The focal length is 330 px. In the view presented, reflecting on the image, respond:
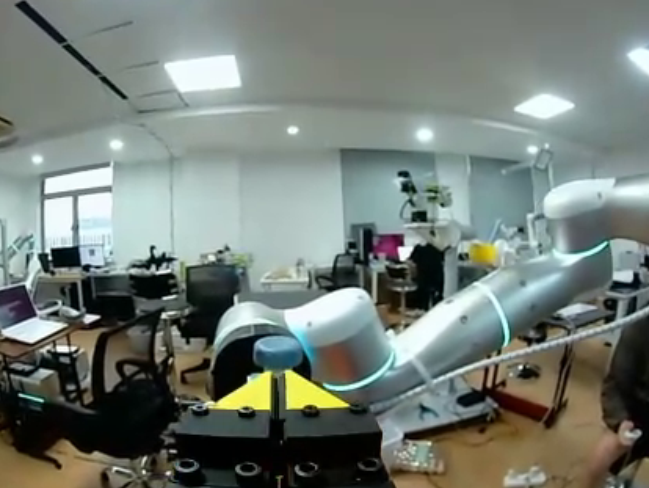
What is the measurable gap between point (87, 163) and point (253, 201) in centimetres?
286.3

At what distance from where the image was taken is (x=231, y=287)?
115.51 inches

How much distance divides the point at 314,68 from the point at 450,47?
1.192m

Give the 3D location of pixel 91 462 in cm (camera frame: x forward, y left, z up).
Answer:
(118.5, 121.5, -120.9)

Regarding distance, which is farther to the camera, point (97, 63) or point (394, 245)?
point (394, 245)

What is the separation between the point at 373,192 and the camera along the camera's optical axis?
5.260 metres

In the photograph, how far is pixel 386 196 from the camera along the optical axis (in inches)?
208.57

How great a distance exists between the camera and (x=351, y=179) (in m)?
5.196

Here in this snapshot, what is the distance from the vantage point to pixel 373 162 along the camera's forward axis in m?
5.258

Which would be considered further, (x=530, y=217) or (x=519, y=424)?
(x=530, y=217)

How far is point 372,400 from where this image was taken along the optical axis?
0.376 metres

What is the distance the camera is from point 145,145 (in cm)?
388.3

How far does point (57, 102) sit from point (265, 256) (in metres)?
3.511

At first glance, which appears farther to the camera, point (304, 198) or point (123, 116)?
point (304, 198)

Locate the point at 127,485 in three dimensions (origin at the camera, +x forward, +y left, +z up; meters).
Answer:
(1.003, 0.835, -1.101)

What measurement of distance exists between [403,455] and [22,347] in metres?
1.995

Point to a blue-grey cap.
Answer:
(279, 355)

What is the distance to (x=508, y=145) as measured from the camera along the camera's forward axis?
470.3 centimetres
